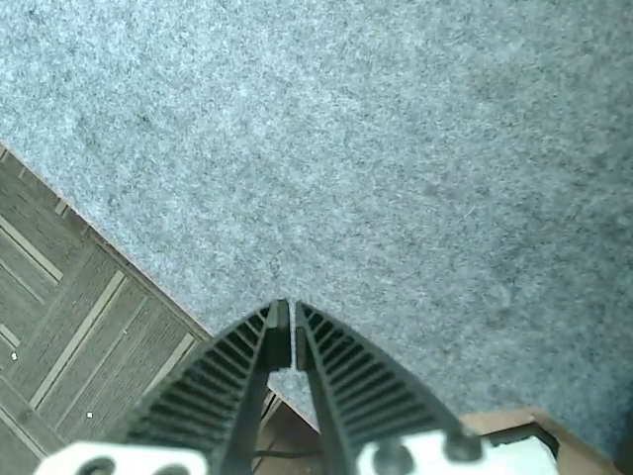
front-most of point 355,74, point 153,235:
Point 355,74.
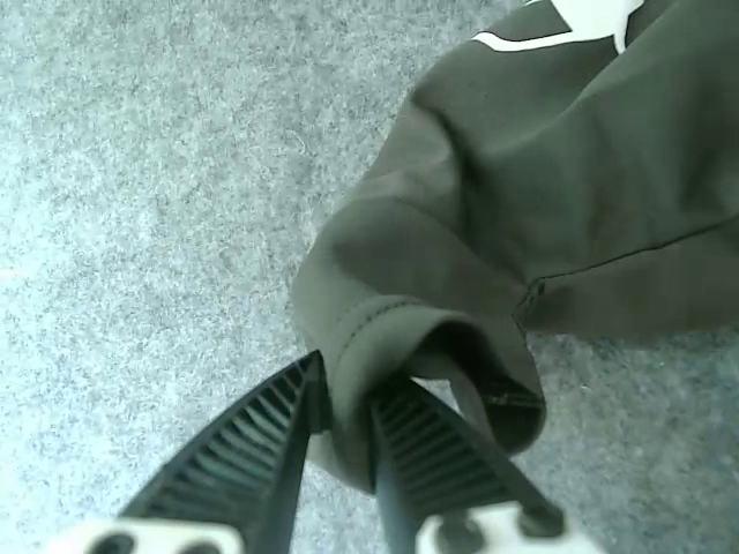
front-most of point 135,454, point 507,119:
Point 507,119.
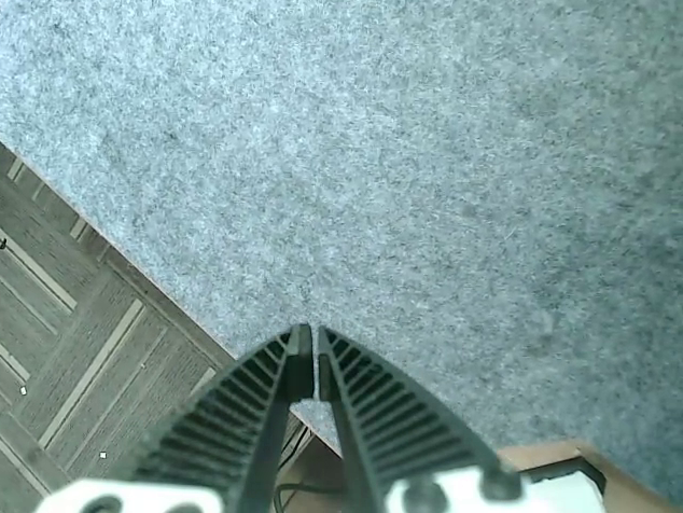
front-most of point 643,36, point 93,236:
Point 643,36.
